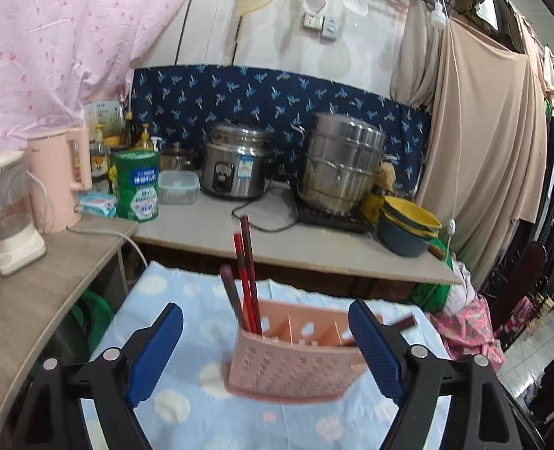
The depth of the steel steamer pot at (340, 162) is 70.7 centimeters.
Of the pink perforated utensil holder at (294, 365) and the counter at (302, 248), the one nearer the lens is the pink perforated utensil holder.
In this image, the depth of the rice cooker at (233, 166) is roughly 77.5 centimeters.
The green tin at (137, 185) is at a depth of 53.6 centimeters.
